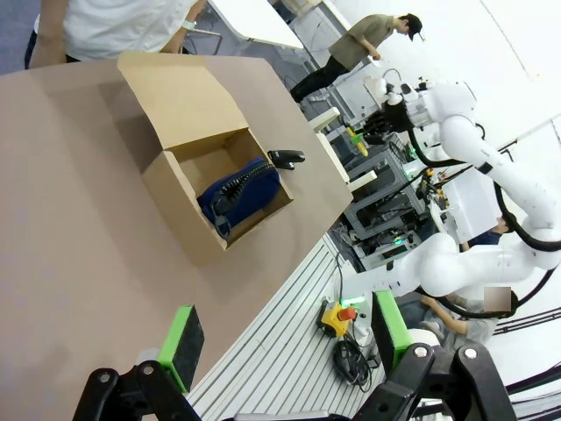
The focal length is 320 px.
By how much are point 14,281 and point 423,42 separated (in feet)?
13.913

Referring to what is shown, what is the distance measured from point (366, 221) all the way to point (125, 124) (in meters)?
2.614

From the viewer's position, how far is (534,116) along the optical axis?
9.455 ft

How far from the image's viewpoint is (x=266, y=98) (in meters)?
0.930

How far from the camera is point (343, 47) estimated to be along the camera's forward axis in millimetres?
2457

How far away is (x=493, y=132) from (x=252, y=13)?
3.447m

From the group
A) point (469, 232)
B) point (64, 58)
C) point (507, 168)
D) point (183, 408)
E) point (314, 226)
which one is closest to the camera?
point (183, 408)

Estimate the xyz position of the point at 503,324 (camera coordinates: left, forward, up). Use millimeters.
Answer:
(-2010, 2253, -990)

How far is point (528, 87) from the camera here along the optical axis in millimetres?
2810

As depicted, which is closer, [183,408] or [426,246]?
[183,408]

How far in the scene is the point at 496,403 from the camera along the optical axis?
0.205ft

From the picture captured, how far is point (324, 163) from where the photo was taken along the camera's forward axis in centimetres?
103.6

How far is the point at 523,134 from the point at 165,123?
13.596ft

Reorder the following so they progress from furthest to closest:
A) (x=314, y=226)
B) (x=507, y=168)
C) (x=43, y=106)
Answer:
(x=314, y=226) > (x=507, y=168) > (x=43, y=106)

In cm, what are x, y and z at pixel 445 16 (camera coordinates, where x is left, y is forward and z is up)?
(-200.7, 296.4, 242.1)

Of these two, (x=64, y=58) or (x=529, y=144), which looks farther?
(x=529, y=144)

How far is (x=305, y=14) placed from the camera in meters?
3.421

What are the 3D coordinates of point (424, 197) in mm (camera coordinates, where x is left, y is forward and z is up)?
(-1211, 2494, 147)

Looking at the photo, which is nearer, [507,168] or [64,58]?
[64,58]

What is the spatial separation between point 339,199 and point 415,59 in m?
3.378

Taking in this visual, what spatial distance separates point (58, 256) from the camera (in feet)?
1.144

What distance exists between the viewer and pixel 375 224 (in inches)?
111.35

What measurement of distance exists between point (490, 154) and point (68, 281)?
0.816 metres
